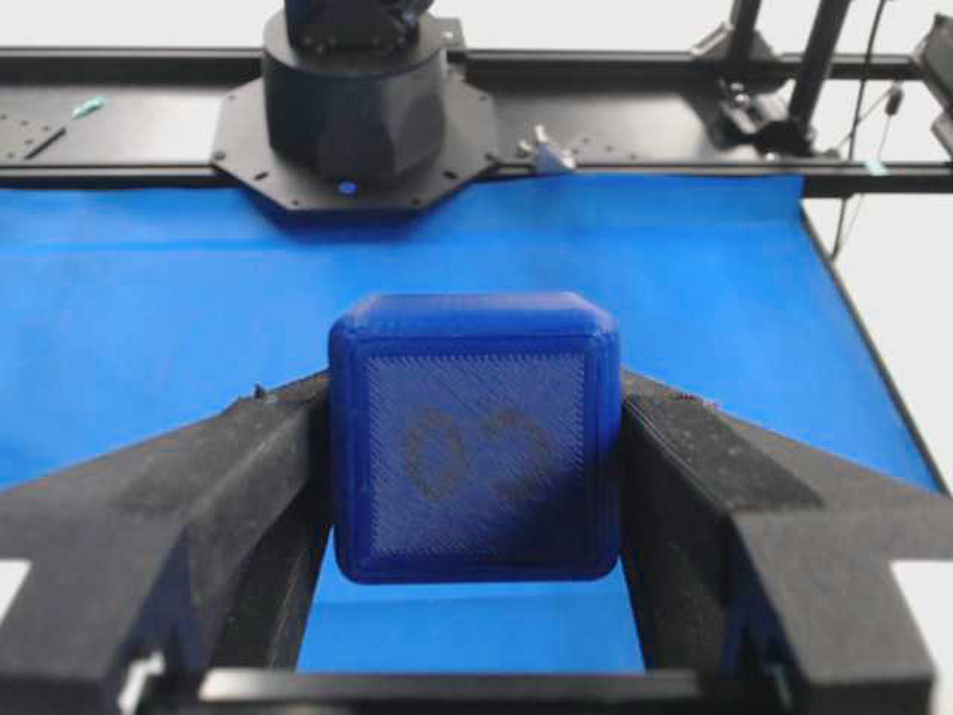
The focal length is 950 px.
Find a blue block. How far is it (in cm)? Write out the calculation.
Pixel: (474, 402)
Opposite edges: (332, 440), (615, 434)
Size in pixels = sqrt((615 - 332)^2 + (440 - 434)^2) = 283 px
Physical size ≈ 4.2 cm
Distance = focal length * physical size / size in pixels = 950 * 4.2 / 283 = 14.1 cm
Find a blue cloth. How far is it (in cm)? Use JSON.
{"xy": [151, 304], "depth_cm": 57.4}
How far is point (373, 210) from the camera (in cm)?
61.5
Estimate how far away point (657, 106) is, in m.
0.758
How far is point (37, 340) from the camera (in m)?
0.550
